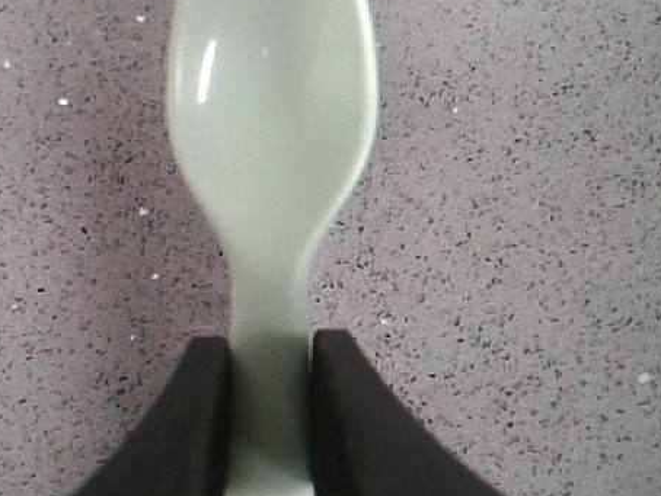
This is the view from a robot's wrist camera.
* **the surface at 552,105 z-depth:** 10.9 in
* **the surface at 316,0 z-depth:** 4.8 in
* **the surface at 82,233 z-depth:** 9.9 in
